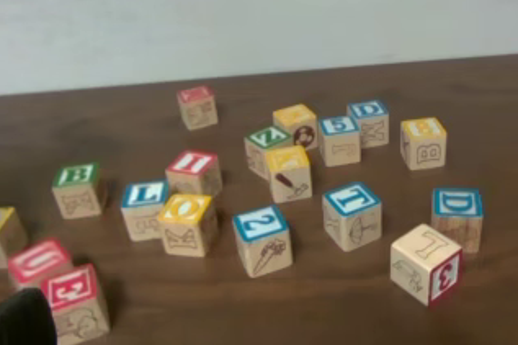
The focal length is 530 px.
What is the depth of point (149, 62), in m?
0.607
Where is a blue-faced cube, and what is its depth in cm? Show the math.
Pixel: (352, 208)
Opposite edges: (341, 187), (364, 244)
Size in the image = sqrt((364 - 341)^2 + (244 - 187)^2) = 61 px
True size: about 4.1 cm
Distance from the camera = focal length * true size / size in the image = 530 * 4.1 / 61 = 35.6 cm
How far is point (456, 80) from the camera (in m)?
0.569
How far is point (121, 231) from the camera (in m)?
0.387
